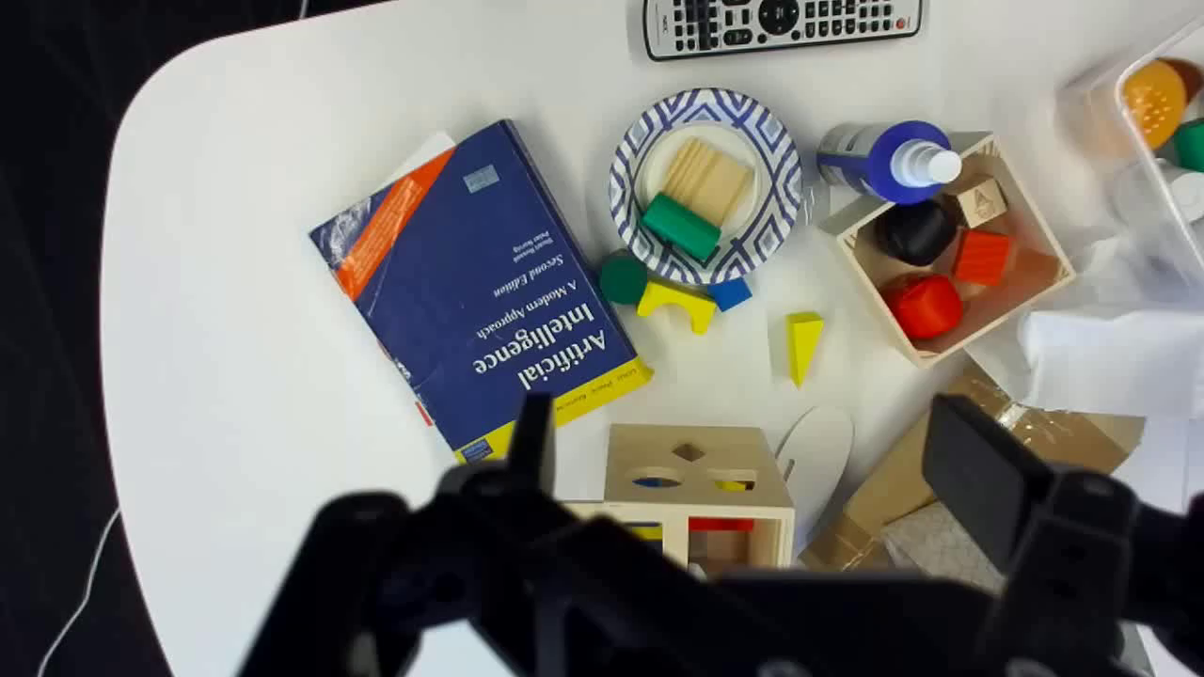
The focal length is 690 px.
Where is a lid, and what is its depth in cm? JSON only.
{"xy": [675, 535], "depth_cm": 51.8}
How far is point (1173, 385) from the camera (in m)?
0.505
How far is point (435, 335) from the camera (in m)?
0.576
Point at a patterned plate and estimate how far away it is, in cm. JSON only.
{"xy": [786, 179], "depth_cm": 54.3}
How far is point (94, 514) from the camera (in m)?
1.564
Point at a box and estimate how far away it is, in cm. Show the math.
Pixel: (701, 465)
Opposite edges: (603, 496), (792, 500)
Size in the image = sqrt((792 - 603)^2 + (500 - 496)^2) = 189 px
True size: about 14.0 cm
Depth = focal length * true size / size in the image = 690 * 14.0 / 189 = 51.1 cm
